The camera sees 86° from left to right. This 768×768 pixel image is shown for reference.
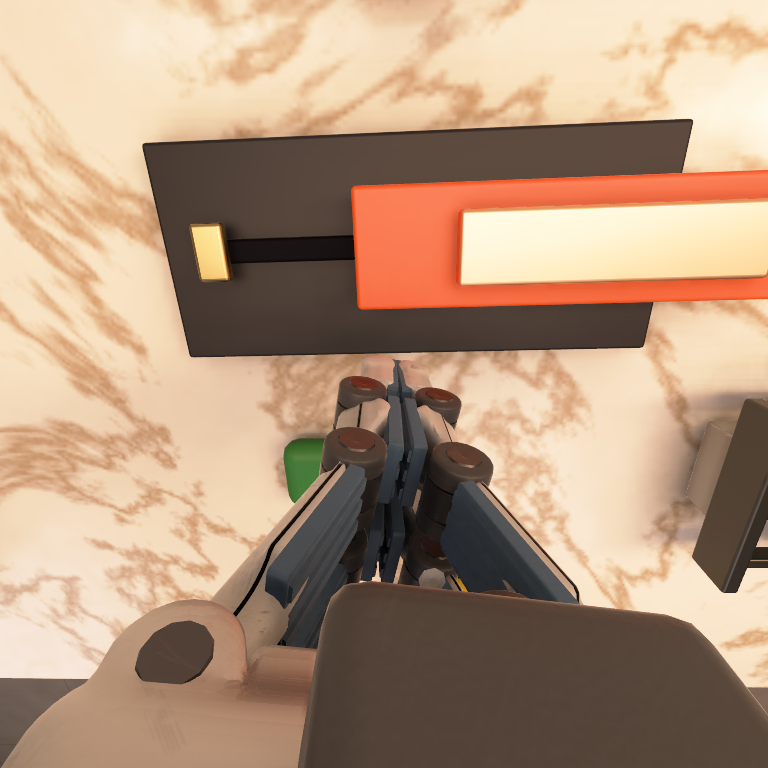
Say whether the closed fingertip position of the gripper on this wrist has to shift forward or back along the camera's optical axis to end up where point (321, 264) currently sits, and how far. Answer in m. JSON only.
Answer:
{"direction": "forward", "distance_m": 0.067}

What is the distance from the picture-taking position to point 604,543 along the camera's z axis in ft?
1.00

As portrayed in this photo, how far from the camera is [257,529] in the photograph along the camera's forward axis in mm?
310

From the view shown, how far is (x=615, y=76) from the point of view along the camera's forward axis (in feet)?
0.64

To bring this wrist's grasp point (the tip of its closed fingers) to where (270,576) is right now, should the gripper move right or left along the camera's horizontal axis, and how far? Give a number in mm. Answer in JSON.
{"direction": "left", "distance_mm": 17}

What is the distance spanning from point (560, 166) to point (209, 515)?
1.036 feet

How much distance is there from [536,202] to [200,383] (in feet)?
0.72

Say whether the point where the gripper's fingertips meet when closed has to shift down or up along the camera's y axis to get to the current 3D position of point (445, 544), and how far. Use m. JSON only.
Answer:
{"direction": "down", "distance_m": 0.017}

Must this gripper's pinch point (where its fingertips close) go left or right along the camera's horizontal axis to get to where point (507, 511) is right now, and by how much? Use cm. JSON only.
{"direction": "right", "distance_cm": 2.4}

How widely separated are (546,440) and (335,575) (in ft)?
0.70

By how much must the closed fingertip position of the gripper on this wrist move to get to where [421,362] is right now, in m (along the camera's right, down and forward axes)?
(0.022, -0.032, 0.105)

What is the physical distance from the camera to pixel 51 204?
8.86 inches

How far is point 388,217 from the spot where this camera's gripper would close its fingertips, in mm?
88

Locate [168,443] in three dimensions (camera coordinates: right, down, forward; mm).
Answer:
(-149, 41, 282)

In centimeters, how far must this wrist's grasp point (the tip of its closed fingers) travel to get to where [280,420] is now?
14.3

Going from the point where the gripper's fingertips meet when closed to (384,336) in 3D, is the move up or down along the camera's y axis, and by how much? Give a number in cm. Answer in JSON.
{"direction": "up", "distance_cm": 4.5}

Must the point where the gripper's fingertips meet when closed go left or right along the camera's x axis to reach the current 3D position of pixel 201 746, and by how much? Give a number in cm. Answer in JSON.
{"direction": "left", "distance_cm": 1.7}

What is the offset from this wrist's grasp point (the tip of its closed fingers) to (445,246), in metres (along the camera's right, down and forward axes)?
(0.025, -0.076, 0.021)

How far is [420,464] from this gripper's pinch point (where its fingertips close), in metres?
0.05

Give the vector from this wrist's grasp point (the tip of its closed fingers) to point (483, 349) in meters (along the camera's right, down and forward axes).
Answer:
(0.055, -0.038, 0.082)
